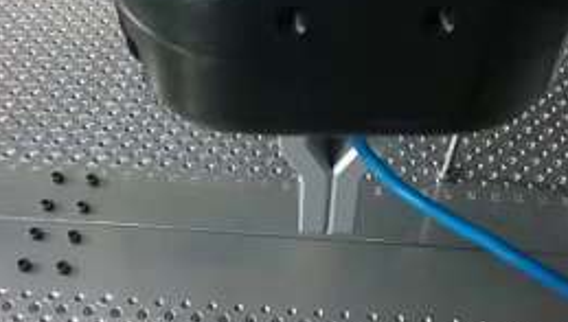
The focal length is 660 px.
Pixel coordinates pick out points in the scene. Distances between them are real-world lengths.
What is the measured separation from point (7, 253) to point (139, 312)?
121 millimetres

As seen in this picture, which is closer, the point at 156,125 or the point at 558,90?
the point at 156,125

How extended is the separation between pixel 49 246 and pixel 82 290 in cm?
5.2

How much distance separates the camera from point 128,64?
0.680 meters

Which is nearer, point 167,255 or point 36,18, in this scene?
point 167,255

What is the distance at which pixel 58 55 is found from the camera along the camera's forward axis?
68.6cm

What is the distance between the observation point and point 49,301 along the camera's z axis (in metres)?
0.493

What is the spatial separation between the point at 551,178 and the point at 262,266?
0.271 meters

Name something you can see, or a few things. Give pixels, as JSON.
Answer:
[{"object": "cable", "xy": [509, 255]}]

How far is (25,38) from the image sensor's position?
70.5 centimetres

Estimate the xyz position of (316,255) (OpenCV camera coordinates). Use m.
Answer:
(0.026, 0.075, 0.529)

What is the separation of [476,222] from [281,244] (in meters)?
0.165

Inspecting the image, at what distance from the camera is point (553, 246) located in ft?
1.776

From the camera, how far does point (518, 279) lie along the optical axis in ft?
1.705

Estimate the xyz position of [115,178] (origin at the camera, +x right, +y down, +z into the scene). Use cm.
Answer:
(-14.6, 1.5, 57.6)

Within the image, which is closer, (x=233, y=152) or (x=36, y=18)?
(x=233, y=152)

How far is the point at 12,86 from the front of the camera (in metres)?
0.653

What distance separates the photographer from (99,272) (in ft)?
1.677
